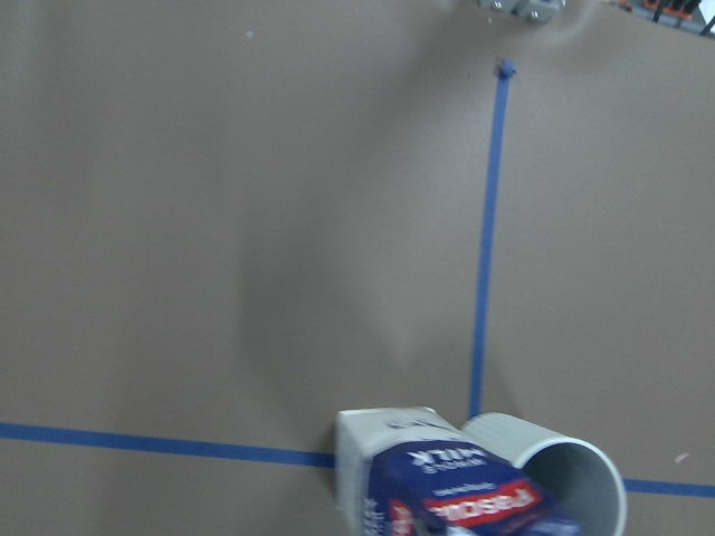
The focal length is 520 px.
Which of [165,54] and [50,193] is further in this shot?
[165,54]

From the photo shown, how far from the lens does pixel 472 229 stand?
1.440ft

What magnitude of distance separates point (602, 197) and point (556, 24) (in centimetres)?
16.6

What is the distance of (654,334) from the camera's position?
18.06 inches

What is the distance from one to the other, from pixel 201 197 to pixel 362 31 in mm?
196

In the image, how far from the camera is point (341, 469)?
0.379m

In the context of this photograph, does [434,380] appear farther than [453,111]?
No

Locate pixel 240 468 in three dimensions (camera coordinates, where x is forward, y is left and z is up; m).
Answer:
(0.384, 0.087, -0.146)

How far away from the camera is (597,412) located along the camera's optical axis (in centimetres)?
44.0

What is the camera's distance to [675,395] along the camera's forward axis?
1.494 feet

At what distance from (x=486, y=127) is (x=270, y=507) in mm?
354

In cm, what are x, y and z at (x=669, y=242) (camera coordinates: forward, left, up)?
(47.2, -28.4, 2.6)

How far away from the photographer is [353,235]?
0.420m

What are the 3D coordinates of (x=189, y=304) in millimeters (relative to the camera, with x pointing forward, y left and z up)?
(391, 127, -25)

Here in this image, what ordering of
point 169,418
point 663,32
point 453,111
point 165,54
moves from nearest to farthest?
1. point 169,418
2. point 165,54
3. point 453,111
4. point 663,32

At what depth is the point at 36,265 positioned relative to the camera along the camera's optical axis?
376mm

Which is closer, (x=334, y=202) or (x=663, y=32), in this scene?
(x=334, y=202)

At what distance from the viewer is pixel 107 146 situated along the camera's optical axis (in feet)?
1.291

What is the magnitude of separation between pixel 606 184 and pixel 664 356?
0.161 metres

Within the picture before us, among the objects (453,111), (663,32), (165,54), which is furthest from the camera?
(663,32)

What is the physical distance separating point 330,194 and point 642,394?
32.0 cm

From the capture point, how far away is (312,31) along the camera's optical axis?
43.3 centimetres

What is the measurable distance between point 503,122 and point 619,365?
0.769 ft
